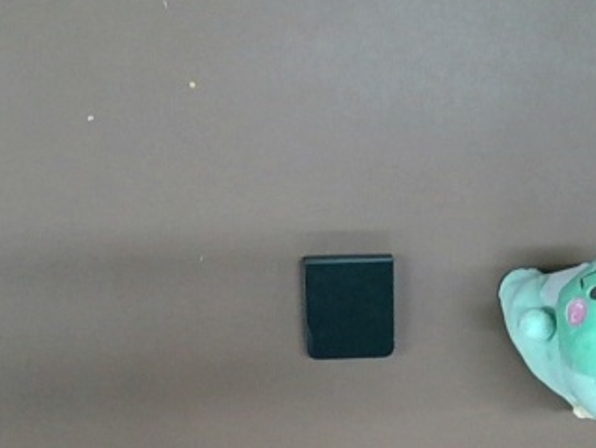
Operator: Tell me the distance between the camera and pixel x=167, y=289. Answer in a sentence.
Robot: Pixel x=167, y=289 sits about 0.592 meters away.
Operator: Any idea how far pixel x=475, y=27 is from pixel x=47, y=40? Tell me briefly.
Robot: 0.322 meters or so.
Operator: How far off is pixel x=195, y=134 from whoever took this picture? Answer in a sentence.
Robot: It's roughly 0.576 meters from the lens.
